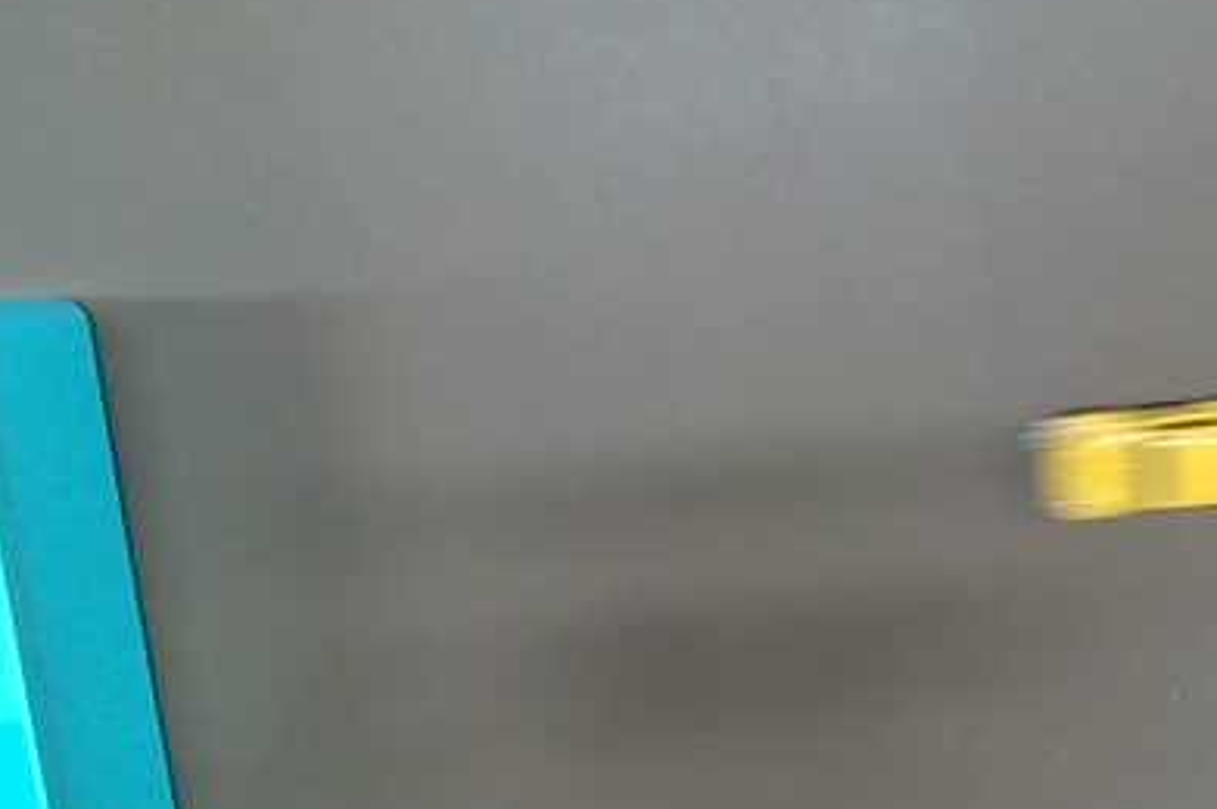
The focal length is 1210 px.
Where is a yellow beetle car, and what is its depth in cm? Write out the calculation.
Pixel: (1215, 449)
Endpoints: (1168, 405), (1179, 507)
Apparent size = √((1179 − 1168)² + (507 − 405)²) = 103 px
True size ≈ 4.6 cm
Depth = focal length × true size ÷ apparent size = 1210 × 4.6 ÷ 103 = 54.0 cm
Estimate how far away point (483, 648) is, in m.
0.559
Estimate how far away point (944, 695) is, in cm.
56.3
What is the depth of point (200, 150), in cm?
52.0
